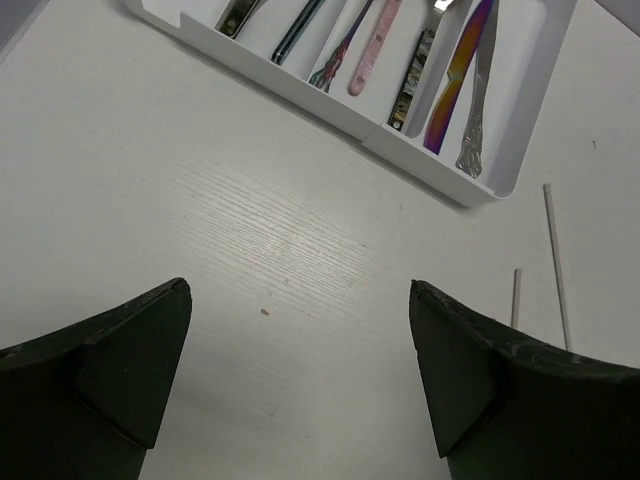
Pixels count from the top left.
The distance from the camera to the white tray at (300, 95) is 32.0 centimeters.
The Euclidean distance from the white tray at (300, 95) to pixel (313, 401) measures 24.8 centimeters.
Relative to the camera, pixel (313, 401) sits at a depth of 31.4 centimeters.
Ranking pixel (42, 252) and pixel (330, 55) by depth, the farther comes out as pixel (330, 55).
The range from the camera to pixel (582, 245) is 41.3 centimeters.
Pixel (105, 331) is at a depth of 9.3 centimeters.
Looking through the camera, pixel (604, 153) is about 43.8 centimeters away.
